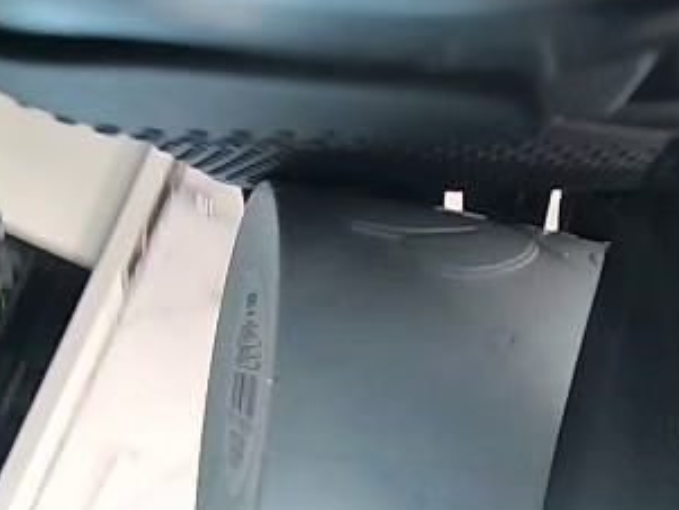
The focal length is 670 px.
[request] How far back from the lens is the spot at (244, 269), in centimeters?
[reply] approximately 10.5cm
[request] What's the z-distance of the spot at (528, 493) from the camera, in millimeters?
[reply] approximately 74mm
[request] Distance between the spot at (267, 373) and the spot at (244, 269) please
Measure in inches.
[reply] approximately 1.1in
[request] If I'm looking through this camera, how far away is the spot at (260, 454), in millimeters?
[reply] approximately 76mm
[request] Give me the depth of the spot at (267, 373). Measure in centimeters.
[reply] approximately 8.0cm
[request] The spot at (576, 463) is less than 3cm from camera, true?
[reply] no
